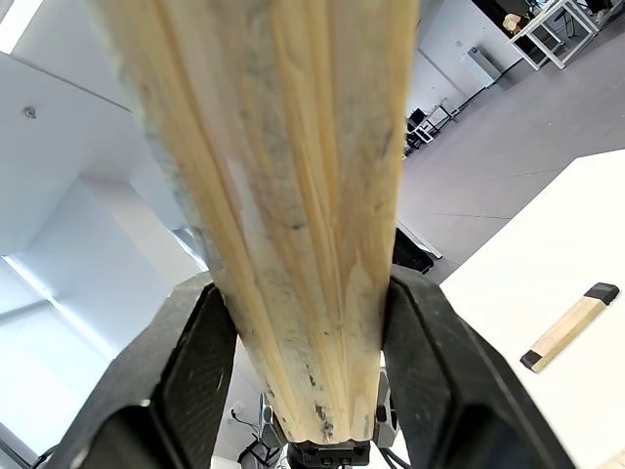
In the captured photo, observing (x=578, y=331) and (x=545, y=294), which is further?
(x=545, y=294)

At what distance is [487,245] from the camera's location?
65.9cm

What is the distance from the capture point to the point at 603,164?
538 mm

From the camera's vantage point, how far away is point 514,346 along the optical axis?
0.41m

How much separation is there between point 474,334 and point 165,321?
0.212ft

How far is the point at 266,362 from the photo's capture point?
8.9 cm

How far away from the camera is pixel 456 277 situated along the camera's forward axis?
66.4cm

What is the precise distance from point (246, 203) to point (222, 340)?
0.129ft

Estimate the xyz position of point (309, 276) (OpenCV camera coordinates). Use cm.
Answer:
(0.0, 0.5, 6.6)

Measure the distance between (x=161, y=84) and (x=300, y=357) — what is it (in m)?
0.07

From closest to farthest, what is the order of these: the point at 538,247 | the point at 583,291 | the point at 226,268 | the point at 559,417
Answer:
1. the point at 226,268
2. the point at 559,417
3. the point at 583,291
4. the point at 538,247

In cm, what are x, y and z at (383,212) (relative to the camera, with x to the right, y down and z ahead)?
(1.5, -0.8, 6.0)

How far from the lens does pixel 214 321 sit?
0.07 m

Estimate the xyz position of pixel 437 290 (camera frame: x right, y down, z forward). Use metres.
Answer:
(0.030, 0.009, 0.071)

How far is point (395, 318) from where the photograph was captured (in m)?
0.07

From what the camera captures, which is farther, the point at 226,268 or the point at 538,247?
the point at 538,247

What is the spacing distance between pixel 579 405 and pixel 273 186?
0.40 meters

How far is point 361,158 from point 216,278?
0.137 feet

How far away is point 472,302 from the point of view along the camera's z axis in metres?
0.56

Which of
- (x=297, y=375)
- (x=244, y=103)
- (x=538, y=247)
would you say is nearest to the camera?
(x=244, y=103)

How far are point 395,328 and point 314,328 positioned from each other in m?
0.02

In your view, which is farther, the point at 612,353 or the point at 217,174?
the point at 612,353

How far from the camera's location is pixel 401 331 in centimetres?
7.1
